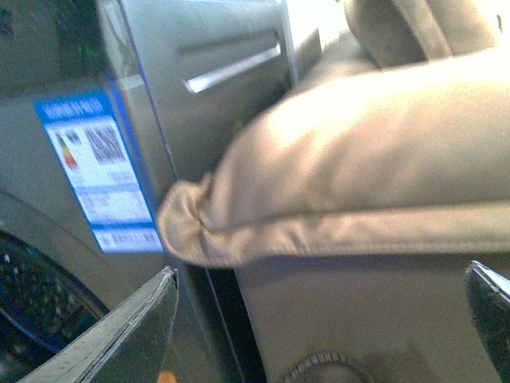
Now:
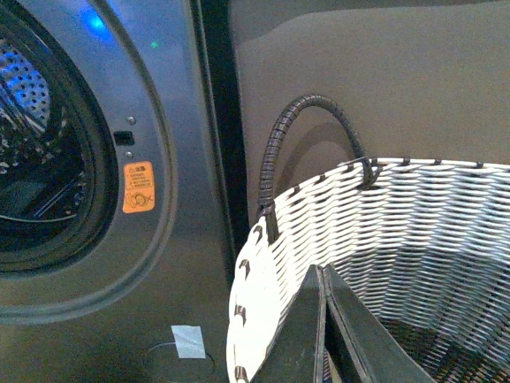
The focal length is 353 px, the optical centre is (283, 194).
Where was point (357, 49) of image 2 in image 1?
[361, 305]
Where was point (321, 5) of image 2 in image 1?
[317, 269]
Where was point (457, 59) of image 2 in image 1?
hidden
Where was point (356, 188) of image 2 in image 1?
out of view
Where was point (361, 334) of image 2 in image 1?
on the gripper
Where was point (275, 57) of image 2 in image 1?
[278, 304]
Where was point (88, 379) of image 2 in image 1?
on the gripper
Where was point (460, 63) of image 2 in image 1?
hidden
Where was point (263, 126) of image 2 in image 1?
[277, 351]
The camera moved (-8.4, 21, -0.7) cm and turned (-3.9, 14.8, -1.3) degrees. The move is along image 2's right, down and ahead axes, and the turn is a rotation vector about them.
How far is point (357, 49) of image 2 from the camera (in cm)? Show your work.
In image 1: (361, 305)
Lens distortion: small
With the camera's turn undone = (361, 305) rotated by (3.9, -14.8, 1.3) degrees = (266, 278)
Shift in y = 278 − 49 = 229 px
Pixels from centre = 278 − 194 = 84 px
Depth = (focal length × move down − pixels from centre × move ahead) ÷ shift = (353 × 21 − 84 × (-0.7)) ÷ 229 = (7413 − (-58.8)) ÷ 229 = 7471.8 ÷ 229 = 32.6 cm
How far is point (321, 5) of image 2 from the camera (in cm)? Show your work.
In image 1: (317, 269)
Lens distortion: small
With the camera's turn undone = (317, 269) rotated by (3.9, -14.8, 1.3) degrees = (224, 244)
Shift in y = 244 − 5 = 239 px
Pixels from centre = 244 − 194 = 50 px
Depth = (focal length × move down − pixels from centre × move ahead) ÷ shift = (353 × 21 − 50 × (-0.7)) ÷ 239 = (7413 − (-35)) ÷ 239 = 7448 ÷ 239 = 31.2 cm
